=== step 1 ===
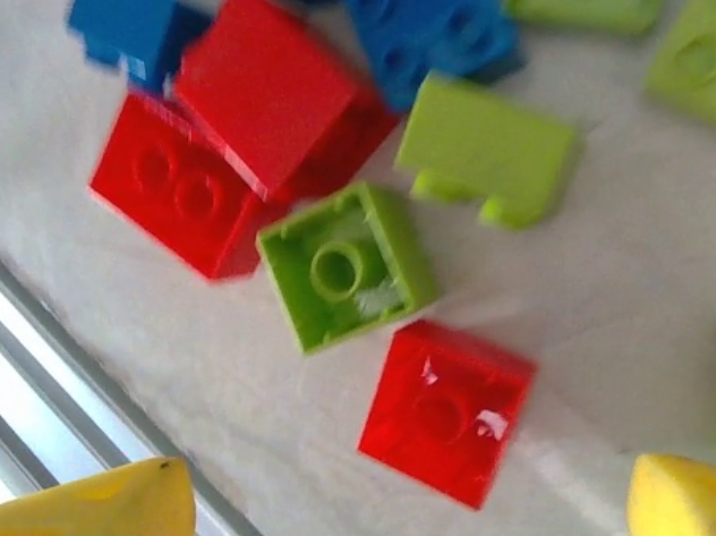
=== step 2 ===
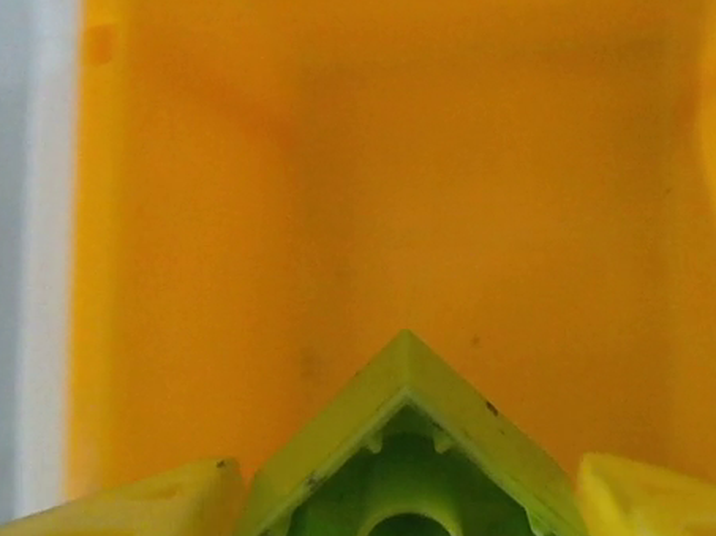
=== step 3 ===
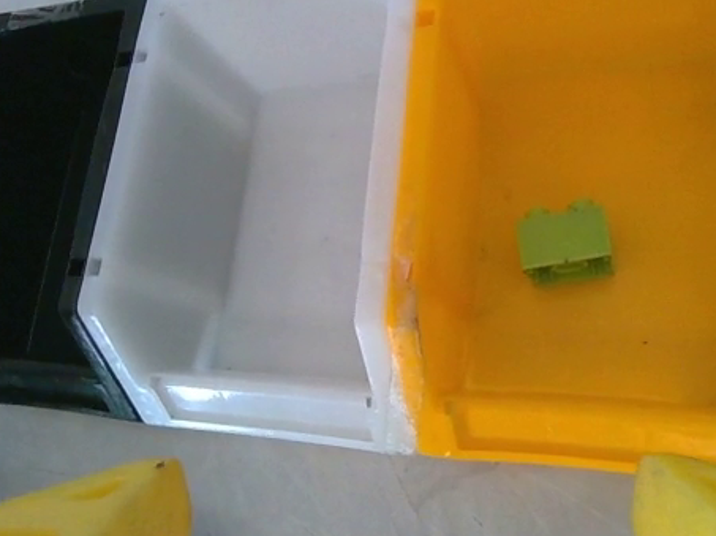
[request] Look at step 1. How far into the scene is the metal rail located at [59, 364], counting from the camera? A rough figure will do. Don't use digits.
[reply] Twenty-one centimetres.
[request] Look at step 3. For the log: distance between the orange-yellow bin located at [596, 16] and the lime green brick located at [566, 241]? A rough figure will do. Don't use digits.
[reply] Nine centimetres.
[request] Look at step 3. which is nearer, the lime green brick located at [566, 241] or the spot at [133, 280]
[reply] The lime green brick located at [566, 241].
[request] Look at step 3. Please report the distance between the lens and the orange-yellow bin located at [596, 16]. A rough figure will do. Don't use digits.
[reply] Twenty-three centimetres.
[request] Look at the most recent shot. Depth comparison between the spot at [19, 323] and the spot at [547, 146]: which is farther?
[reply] The spot at [19, 323].
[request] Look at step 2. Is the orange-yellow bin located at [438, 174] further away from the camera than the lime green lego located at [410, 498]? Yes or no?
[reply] Yes.
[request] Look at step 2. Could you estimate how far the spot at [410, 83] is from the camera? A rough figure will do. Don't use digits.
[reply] Seventeen centimetres.
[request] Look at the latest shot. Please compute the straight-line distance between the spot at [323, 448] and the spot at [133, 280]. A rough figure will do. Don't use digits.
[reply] Eleven centimetres.
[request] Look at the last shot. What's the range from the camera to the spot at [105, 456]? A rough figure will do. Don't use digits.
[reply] Thirty-two centimetres.
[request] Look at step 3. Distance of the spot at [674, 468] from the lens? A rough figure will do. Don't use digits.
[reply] Eight centimetres.
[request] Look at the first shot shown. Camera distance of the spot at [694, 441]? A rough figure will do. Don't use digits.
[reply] Fourteen centimetres.
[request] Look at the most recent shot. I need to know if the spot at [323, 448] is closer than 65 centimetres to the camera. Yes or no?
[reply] Yes.
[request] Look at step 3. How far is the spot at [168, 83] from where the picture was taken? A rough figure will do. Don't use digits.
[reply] Twenty-seven centimetres.
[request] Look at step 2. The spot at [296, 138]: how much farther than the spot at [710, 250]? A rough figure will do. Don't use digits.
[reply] Four centimetres.
